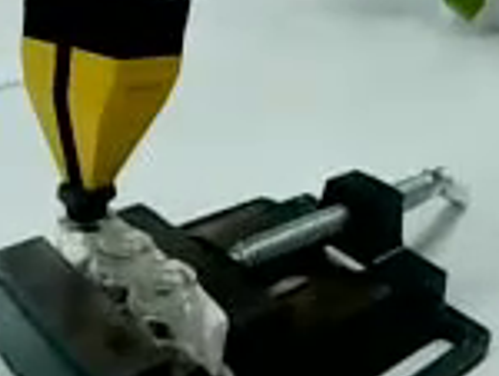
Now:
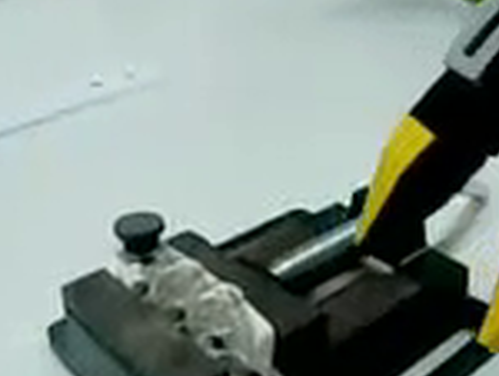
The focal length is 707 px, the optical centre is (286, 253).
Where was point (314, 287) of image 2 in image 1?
[275, 279]
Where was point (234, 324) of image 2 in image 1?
[183, 309]
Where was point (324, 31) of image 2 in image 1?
[303, 26]
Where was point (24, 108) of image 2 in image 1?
out of view
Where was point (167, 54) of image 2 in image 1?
hidden
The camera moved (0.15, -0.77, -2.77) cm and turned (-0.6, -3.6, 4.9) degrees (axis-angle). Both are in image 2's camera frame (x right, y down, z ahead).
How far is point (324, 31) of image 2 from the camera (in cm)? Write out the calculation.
Same point in image 1: (303, 26)
Lens distortion: too large to triangulate
Depth by eye ≈ 71.5 cm
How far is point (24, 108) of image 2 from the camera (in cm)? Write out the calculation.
Same point in image 1: out of view, so can't triangulate
Depth by eye ≈ 54.2 cm
